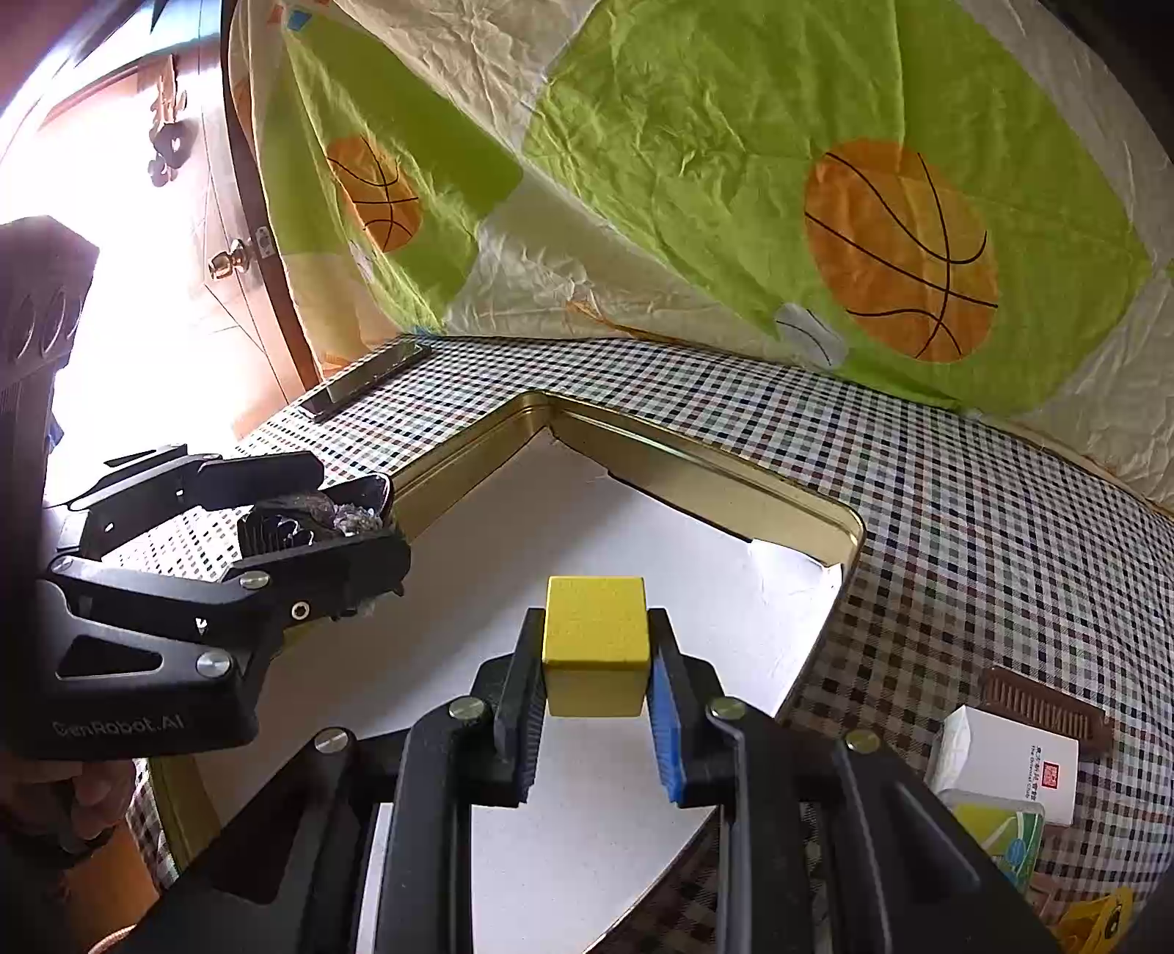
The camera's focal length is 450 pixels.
**Check whether the width of the yellow foam block is under 4.5 centimetres. (Y/N)**
Y

